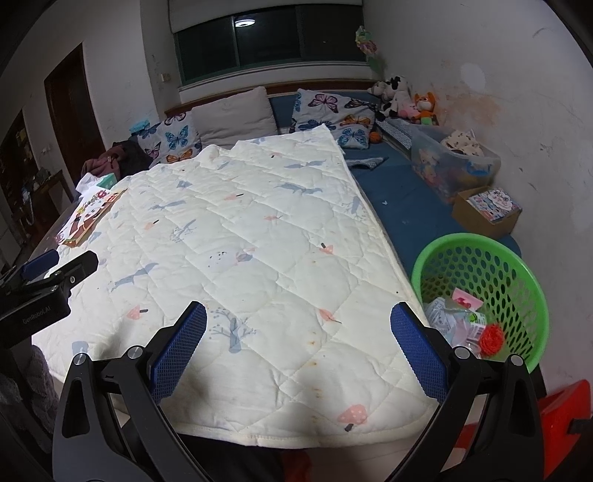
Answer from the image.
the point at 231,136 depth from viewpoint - 145.6 cm
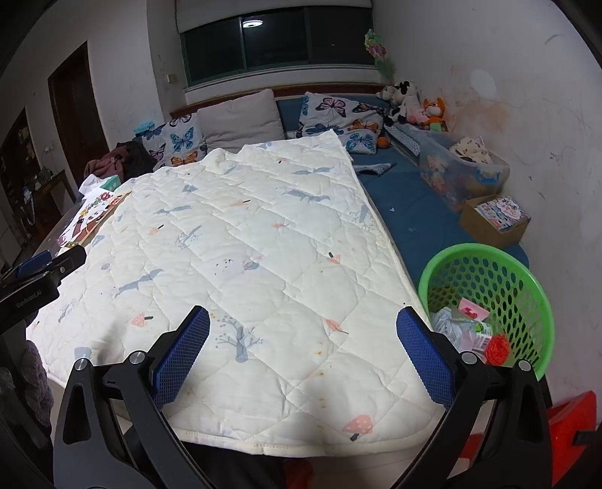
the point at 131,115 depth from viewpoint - 142.3 cm
